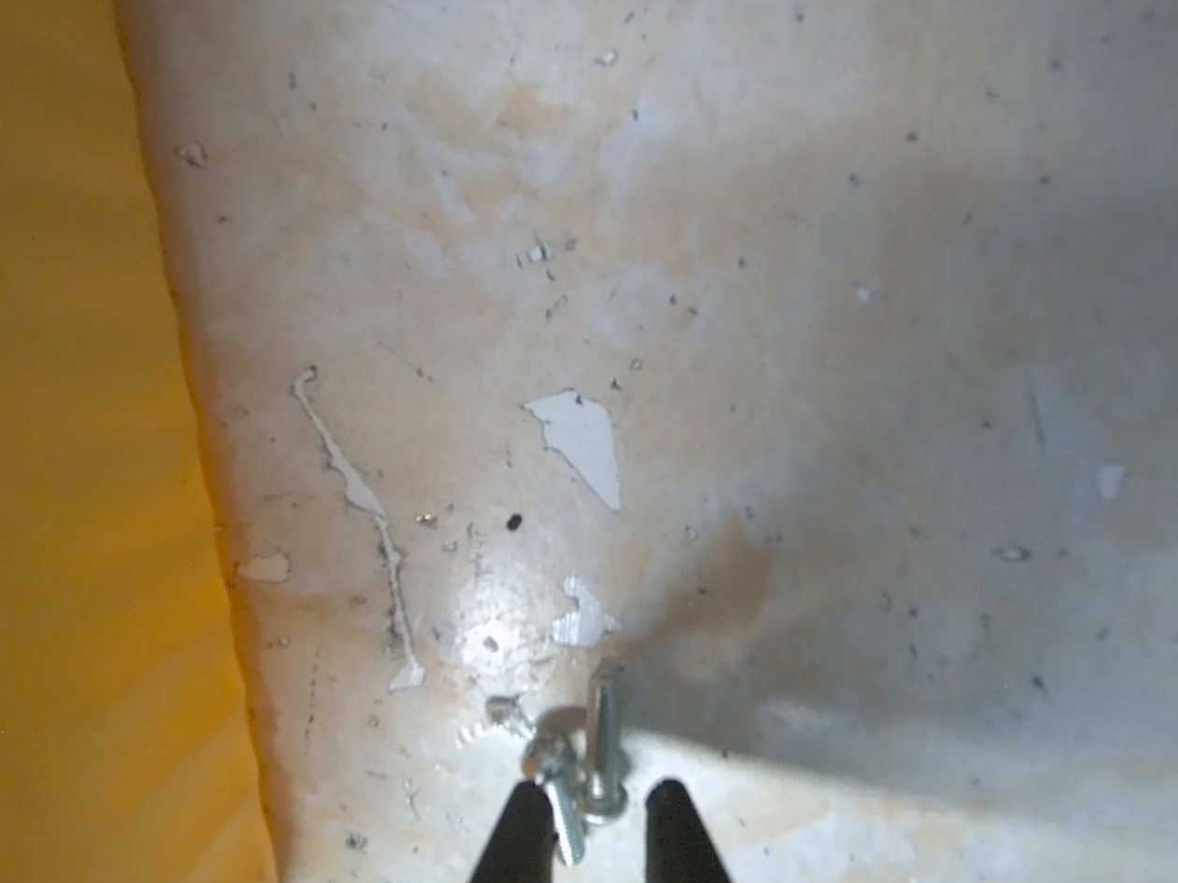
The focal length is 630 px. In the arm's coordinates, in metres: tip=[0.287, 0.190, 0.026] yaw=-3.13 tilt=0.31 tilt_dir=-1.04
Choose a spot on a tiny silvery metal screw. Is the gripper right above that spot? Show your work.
Tiny silvery metal screw: pixel (549, 761)
Spot straight below the gripper: (602, 761)
Offset right in the image ≈ -0.009 m
Offset up in the image ≈ -0.001 m
Image right, in the arm's axes = (cos(yaw), sin(yaw)) = (cos(-3.13), sin(-3.13)) = (-1.000, -0.012)
Image up, in the arm's axes = (-sin(yaw), cos(yaw)) = (0.012, -1.000)
Move = offset right × image right + offset up × image up = -0.009 × (-1.000, -0.012) + (-0.001) × (0.012, -1.000) = (0.009, 0.001) m
Target = tip + move = (0.287, 0.190) + (0.009, 0.001) = (0.296, 0.191) m
Length of the move = √(0.009² + 0.001²) = 0.009 m
Lined up (within 0.02 m)? 0.009 < 0.02, so yes
